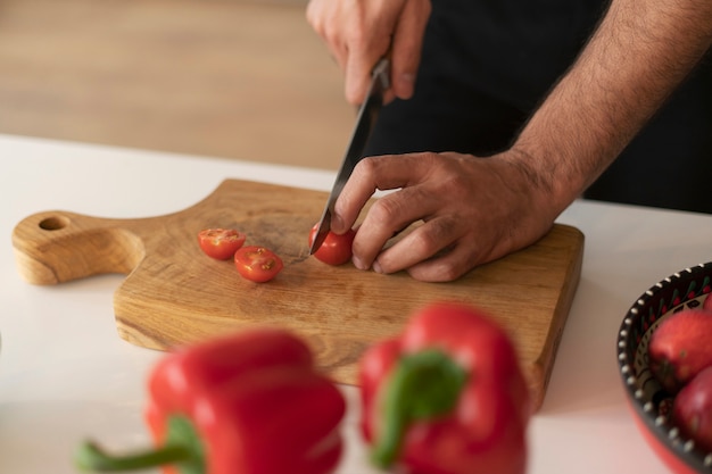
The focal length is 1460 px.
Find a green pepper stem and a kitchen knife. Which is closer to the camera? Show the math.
Green pepper stem: pixel (415, 398), depth ≈ 56.5 cm
Kitchen knife: pixel (355, 144), depth ≈ 100.0 cm
Compare the depths: 56.5 < 100.0
Closer to the camera: green pepper stem
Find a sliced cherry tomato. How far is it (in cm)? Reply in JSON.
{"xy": [221, 242], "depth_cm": 94.3}
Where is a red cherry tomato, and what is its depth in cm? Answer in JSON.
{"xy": [257, 264], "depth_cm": 91.4}
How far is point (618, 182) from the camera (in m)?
1.220
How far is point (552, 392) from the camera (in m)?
0.858
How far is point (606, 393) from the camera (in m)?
0.852
